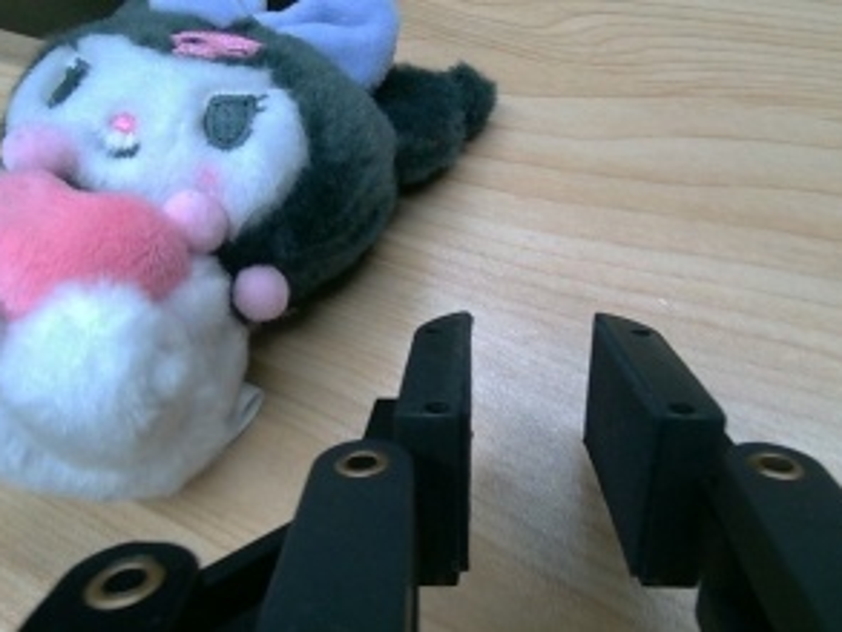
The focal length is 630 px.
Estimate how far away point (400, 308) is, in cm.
13.7
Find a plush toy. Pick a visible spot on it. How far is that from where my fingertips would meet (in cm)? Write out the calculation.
Where the fingertips would meet: at (528, 380), depth ≈ 11.2 cm
Plush toy: at (222, 133), depth ≈ 10.5 cm
Forward = object depth - fingertip depth = 10.5 - 11.2 = -0.7 cm
Right of the fingertips ≈ -5.2 cm
Down from the fingertips ≈ -4.2 cm
Distance = sqrt(forward^2 + right^2 + down^2) = sqrt((-0.7)^2 + (-5.2)^2 + (-4.2)^2) = 6.7 cm
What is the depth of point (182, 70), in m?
0.107
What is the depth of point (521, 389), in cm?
12.4
